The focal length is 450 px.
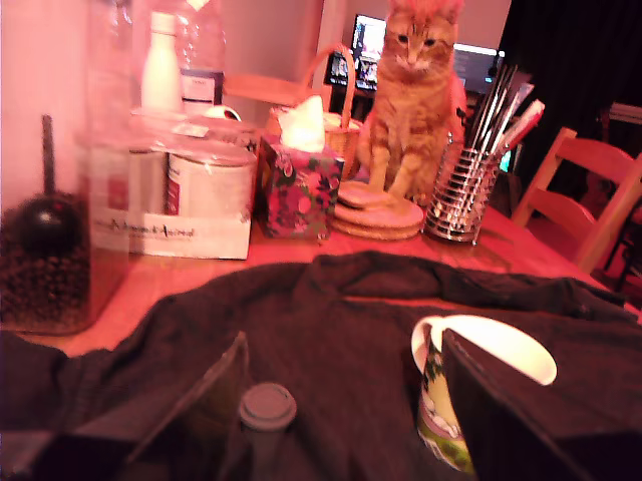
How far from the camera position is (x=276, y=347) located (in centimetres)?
39.8

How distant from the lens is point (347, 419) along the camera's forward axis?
33.8 centimetres

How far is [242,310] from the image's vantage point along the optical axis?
427 mm

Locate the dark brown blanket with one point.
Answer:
(331, 332)

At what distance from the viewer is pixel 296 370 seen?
37.6 cm

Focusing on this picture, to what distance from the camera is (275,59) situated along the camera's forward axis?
2009 mm

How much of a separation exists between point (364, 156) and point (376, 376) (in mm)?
555

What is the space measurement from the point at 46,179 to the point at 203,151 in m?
0.206

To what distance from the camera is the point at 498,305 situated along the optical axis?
52.7cm

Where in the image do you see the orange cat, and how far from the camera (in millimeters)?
(411, 90), 763 millimeters

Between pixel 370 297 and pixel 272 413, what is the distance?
0.852 feet

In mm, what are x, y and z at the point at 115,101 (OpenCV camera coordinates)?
(-188, -129, 411)

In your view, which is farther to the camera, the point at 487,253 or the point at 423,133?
the point at 423,133

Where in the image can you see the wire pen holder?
(463, 195)

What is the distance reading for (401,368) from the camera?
0.405 meters

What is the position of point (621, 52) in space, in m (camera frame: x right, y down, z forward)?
(1.998, -1.293, 3.042)

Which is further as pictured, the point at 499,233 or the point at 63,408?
the point at 499,233

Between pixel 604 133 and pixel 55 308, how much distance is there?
11.934ft

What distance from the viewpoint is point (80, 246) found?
1.198 ft

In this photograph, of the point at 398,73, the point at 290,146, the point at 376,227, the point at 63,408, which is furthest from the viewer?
the point at 398,73

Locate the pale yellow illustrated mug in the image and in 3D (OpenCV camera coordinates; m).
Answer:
(438, 399), at (0.077, 0.105, 0.306)
